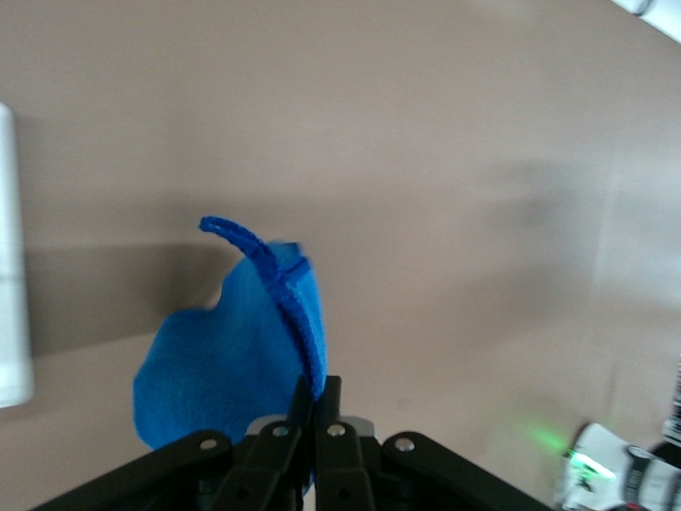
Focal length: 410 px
From the lens, the surface at column 3, row 167 is about 30.5 cm away.
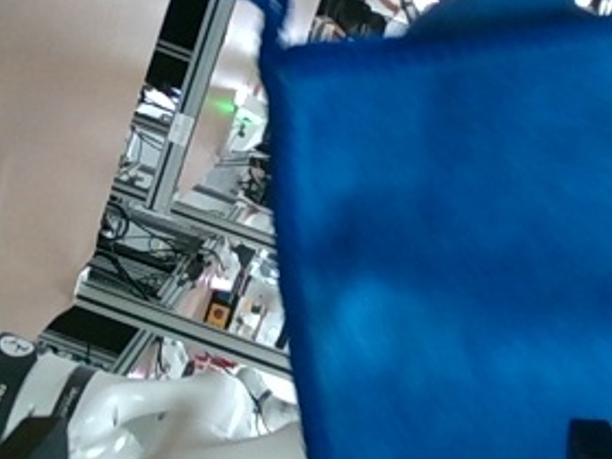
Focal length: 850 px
From the lens, the surface at column 324, row 357 is about 19.4 cm away.
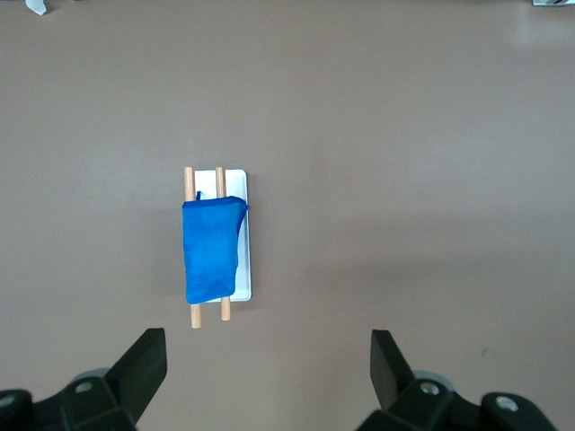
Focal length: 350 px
From the lens, the surface at column 410, row 258 is about 65.8 cm away.
